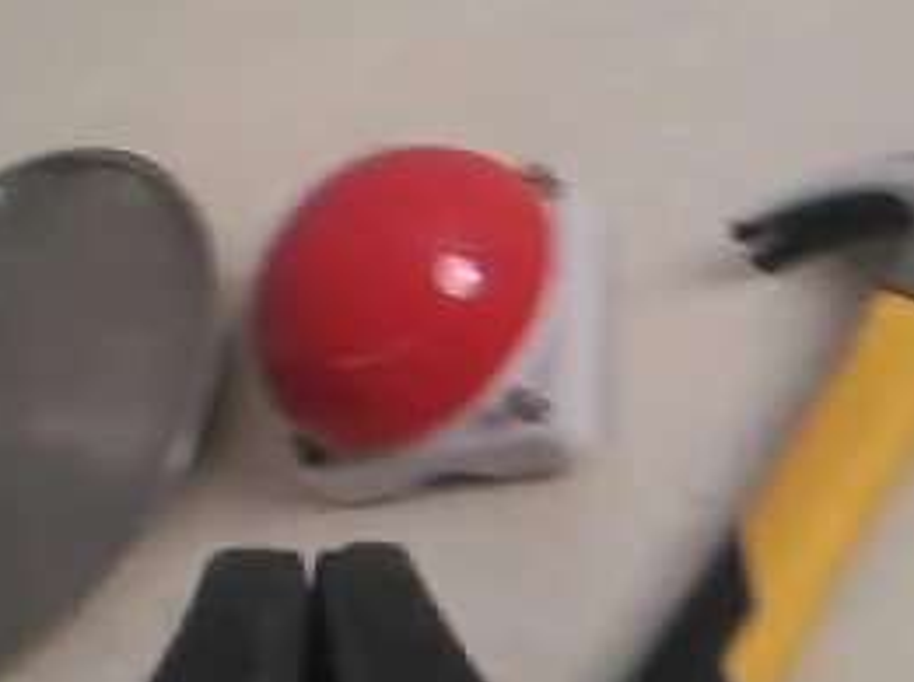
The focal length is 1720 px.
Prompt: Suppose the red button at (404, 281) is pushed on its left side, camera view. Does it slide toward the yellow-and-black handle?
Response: Yes

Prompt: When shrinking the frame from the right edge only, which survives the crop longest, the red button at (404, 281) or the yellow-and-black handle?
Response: The red button

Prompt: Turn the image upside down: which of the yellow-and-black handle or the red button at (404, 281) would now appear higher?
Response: The yellow-and-black handle

